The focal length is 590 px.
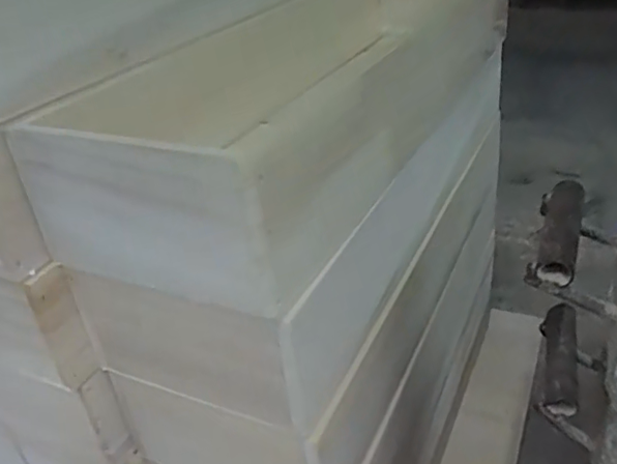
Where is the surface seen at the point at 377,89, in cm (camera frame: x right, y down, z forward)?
(4.2, -8.7, 36.3)

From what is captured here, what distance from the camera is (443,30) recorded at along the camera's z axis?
448mm

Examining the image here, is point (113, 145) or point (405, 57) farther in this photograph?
point (405, 57)

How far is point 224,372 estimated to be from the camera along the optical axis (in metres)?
0.352

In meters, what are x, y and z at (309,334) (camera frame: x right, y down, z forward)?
(0.000, 0.056, 0.328)

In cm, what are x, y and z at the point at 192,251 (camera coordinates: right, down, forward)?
(-5.8, 1.0, 29.7)

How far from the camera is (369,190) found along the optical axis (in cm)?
38.5

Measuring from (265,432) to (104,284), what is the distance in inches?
5.33

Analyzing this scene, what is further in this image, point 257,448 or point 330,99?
point 257,448

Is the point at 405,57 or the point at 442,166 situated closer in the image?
the point at 405,57

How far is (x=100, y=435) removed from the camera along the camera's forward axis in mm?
443

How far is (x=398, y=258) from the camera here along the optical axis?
455 millimetres

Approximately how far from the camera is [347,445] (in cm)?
39.7

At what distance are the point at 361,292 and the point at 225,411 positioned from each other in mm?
117

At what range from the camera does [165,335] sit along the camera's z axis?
1.186 feet

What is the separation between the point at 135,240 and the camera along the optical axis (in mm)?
318

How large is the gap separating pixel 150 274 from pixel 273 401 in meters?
0.102

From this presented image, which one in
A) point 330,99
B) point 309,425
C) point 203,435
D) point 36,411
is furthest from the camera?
point 36,411

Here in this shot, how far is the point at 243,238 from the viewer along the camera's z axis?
0.928 feet

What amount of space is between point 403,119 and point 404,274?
0.128m

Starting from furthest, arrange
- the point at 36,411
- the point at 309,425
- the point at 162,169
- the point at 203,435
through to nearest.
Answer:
the point at 36,411, the point at 203,435, the point at 309,425, the point at 162,169

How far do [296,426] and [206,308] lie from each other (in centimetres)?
9.3

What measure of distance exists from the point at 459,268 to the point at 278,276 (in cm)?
41.2
